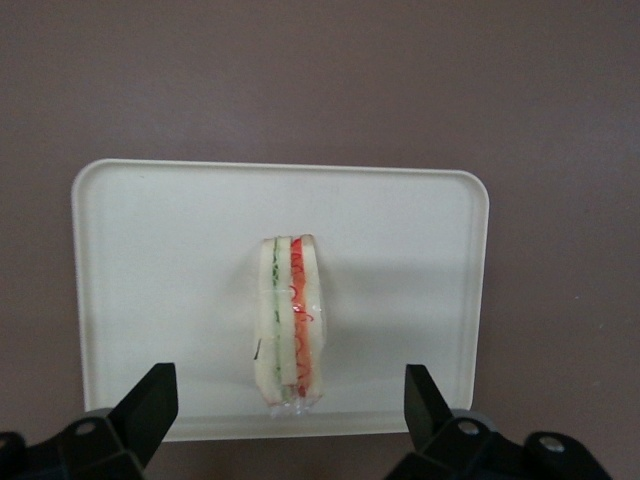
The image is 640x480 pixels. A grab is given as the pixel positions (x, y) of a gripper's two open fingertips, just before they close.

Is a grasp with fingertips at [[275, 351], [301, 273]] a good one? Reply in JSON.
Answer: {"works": false, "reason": "finger_hits_object"}

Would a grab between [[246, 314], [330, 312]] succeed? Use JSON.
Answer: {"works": true}

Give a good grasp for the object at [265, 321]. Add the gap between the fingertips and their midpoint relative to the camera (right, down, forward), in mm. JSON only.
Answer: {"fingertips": [[243, 320], [333, 319]], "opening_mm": 72, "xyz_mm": [-27, 60, 313]}

